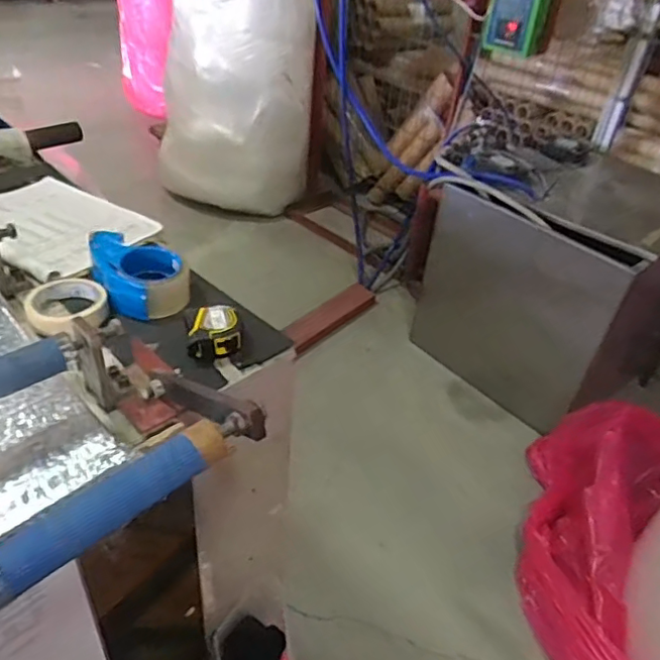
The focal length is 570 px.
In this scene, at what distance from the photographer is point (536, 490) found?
4.786ft

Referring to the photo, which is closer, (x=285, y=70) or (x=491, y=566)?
(x=491, y=566)

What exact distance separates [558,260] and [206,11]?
165.3 cm

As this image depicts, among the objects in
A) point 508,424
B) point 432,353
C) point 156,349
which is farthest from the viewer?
point 432,353

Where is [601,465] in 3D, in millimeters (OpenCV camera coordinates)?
(609, 304, 1286)

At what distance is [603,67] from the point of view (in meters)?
1.777

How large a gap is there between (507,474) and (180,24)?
204.6 centimetres

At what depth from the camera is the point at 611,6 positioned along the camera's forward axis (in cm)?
210.8

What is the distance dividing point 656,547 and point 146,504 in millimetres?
1038

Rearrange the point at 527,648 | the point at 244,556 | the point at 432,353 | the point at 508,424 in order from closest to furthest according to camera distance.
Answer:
the point at 244,556
the point at 527,648
the point at 508,424
the point at 432,353

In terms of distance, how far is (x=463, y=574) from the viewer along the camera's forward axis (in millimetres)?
1326

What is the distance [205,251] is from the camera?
9.138 ft

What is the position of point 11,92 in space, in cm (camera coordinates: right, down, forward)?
(-99.8, -74.5, 180.2)

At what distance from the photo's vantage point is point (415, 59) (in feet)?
8.538

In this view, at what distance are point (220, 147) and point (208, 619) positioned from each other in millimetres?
1981

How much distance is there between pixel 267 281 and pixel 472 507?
1613 mm

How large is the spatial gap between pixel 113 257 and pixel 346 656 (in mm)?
867

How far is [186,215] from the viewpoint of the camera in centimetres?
270.6

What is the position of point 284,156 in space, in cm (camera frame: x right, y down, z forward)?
(-19.9, -75.1, 249.4)

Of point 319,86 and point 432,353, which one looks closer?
point 432,353

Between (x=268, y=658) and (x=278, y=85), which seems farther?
(x=278, y=85)

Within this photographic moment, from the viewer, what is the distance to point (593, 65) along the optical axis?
1805 mm

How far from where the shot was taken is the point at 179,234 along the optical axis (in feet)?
9.067
